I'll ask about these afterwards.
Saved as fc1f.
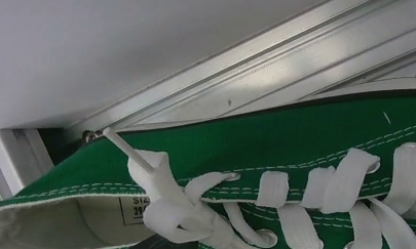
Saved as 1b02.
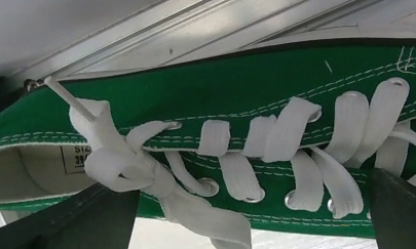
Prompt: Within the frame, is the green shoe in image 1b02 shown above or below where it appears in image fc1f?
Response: above

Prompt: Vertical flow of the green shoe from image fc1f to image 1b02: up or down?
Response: up

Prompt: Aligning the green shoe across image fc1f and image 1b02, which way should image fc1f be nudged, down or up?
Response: up

